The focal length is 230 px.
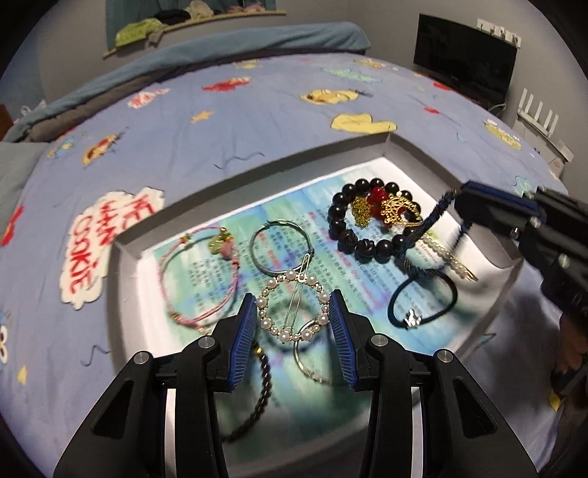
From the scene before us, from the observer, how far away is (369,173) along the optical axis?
0.22 m

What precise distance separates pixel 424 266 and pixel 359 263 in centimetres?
5.5

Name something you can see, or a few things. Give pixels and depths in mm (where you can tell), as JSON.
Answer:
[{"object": "dark hair tie", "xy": [422, 301]}, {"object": "grey tray", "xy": [228, 183], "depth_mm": 173}, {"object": "black screen", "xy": [463, 70]}, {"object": "thin metal ring", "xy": [279, 246]}, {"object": "round pearl hair clip", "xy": [294, 305], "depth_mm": 146}, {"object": "blue cartoon-print bedsheet", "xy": [257, 121], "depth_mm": 303}]

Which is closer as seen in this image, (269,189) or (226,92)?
(269,189)

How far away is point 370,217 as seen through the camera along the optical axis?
184 millimetres

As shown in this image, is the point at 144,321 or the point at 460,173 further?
the point at 460,173

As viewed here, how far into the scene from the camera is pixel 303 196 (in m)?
0.20

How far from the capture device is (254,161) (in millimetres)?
236

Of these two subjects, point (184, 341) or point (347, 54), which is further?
point (347, 54)

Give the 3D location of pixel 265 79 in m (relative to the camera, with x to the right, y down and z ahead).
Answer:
(-0.072, -0.417, 0.464)

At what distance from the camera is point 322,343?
13.1 centimetres

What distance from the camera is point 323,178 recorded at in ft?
0.69

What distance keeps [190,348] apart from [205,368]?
0.01 m

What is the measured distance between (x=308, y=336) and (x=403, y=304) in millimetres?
75

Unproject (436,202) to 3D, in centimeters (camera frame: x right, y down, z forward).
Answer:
(14.3, -4.2, 19.4)

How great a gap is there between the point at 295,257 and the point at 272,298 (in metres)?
0.04

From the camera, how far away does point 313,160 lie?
197mm

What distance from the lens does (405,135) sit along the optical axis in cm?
27.3
